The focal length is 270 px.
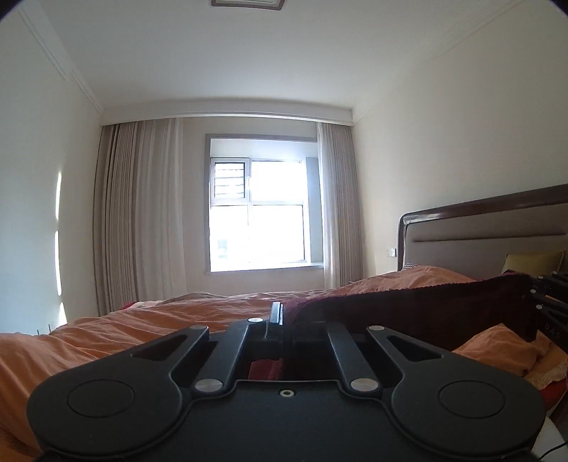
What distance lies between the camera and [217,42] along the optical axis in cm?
178.2

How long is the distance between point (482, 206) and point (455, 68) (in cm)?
118.0

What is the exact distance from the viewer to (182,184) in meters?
2.890

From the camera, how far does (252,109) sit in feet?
9.343

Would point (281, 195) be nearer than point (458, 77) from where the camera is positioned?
No

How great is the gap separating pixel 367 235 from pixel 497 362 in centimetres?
283.2

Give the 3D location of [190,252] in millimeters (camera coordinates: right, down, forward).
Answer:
(-1109, 69, 2905)

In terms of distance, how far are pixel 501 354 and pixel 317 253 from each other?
3402mm

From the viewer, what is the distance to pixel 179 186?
2.816 m

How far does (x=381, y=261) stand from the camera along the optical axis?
9.292 ft

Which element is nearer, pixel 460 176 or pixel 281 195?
pixel 460 176

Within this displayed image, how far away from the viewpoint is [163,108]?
8.510 ft

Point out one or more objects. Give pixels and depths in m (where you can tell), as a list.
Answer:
- dark maroon garment (419, 309)
- yellow pillow (533, 263)
- bright window (259, 217)
- padded headboard (490, 242): 1.275 m
- orange bed (149, 323): 0.745 m

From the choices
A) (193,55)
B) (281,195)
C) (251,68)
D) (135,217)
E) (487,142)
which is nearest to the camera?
(487,142)

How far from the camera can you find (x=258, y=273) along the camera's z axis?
10.196 feet

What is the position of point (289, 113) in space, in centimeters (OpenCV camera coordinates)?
(1.3, -160.8, 296.0)

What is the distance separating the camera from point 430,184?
2.009 metres

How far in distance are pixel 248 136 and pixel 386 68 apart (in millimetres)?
1850
